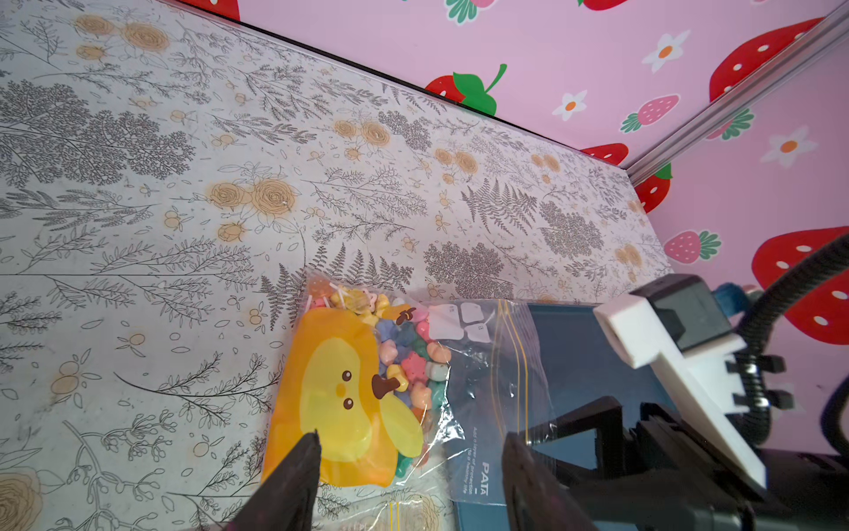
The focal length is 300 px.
Question: Estimate the distance between the fingertips and the ziploc bag seen at (411, 380). Roughly is fine. Say it as you would aloud.
Answer: Five inches.

